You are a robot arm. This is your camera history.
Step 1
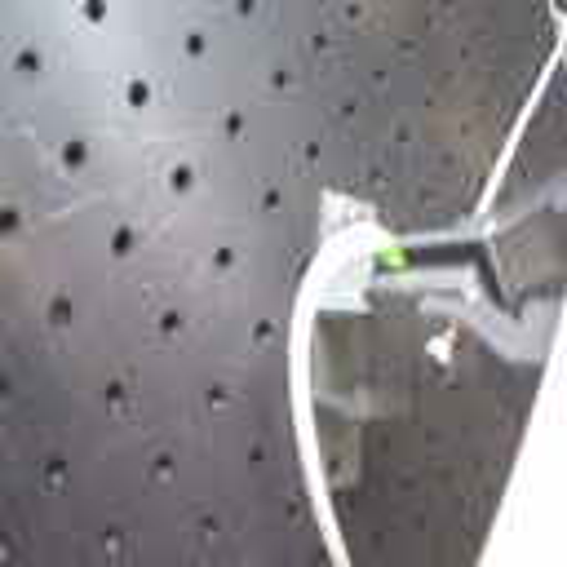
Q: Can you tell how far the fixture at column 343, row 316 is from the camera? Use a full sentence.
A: The scene depth at the fixture at column 343, row 316 is 0.161 m.
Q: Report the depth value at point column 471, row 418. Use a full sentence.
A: Looking through the camera, point column 471, row 418 is about 0.248 m away.
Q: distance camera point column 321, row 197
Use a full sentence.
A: Relative to the camera, point column 321, row 197 sits at a depth of 0.177 m.
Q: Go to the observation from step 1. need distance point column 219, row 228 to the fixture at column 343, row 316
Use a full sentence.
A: Point column 219, row 228 and the fixture at column 343, row 316 sit about 0.048 m from each other.
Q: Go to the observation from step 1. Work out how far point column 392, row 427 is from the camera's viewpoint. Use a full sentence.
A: The distance from the camera to point column 392, row 427 is 0.205 m.
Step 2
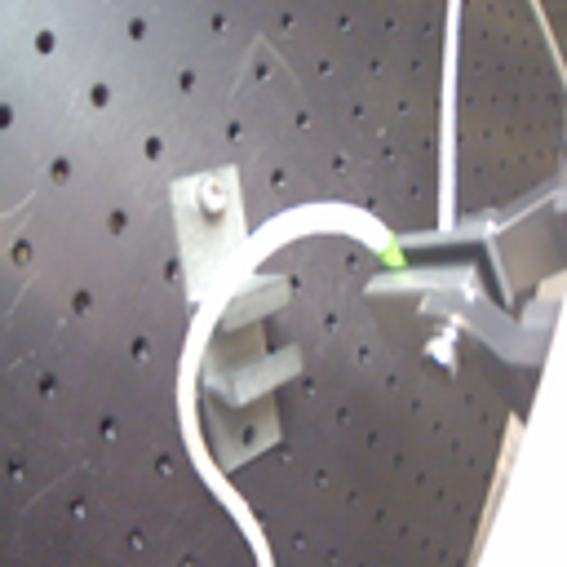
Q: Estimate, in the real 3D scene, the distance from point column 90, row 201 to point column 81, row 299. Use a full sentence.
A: The direct distance between point column 90, row 201 and point column 81, row 299 works out to 0.027 m.
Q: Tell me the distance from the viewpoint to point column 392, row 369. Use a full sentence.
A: Point column 392, row 369 lies at roughly 0.238 m from the camera.
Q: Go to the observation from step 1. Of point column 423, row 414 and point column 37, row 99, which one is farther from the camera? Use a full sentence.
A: Of point column 37, row 99 and point column 423, row 414, the more remote from the camera is point column 423, row 414.
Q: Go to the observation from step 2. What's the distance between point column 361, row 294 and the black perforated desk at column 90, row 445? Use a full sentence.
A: As the crow flies, point column 361, row 294 to the black perforated desk at column 90, row 445 is 0.134 m.
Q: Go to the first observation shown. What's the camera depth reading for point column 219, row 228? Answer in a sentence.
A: The camera's distance to point column 219, row 228 comes out to 0.152 m.
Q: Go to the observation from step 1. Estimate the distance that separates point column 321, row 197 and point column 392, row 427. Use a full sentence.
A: The segment joining point column 321, row 197 and point column 392, row 427 has a length of 0.087 m.
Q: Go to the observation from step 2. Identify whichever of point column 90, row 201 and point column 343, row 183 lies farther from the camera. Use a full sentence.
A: When point column 90, row 201 and point column 343, row 183 are compared by camera distance, the farther is point column 343, row 183.
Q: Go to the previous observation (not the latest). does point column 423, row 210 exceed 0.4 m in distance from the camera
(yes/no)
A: No
